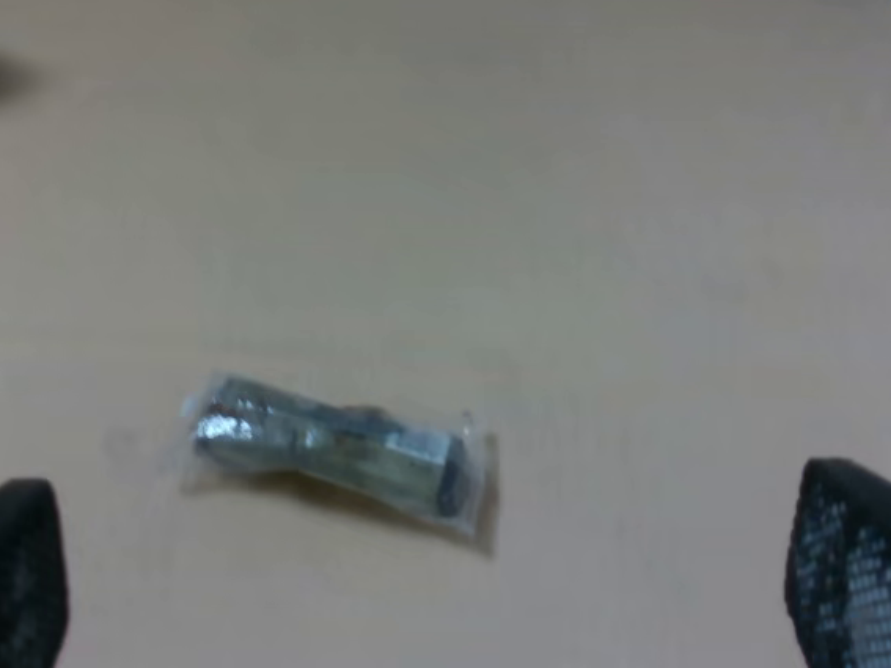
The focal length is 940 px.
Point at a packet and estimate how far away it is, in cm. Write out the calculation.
Position in the image: (344, 450)
Edges: (193, 408), (483, 485)
Apparent size = √((483 − 193)² + (485 − 408)²) = 300 px
Real size ≈ 12.5 cm
Distance = focal length × real size / apparent size = 940 × 12.5 / 300 = 39.2 cm
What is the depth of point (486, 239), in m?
0.499
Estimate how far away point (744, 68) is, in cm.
59.2
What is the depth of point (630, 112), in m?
0.564
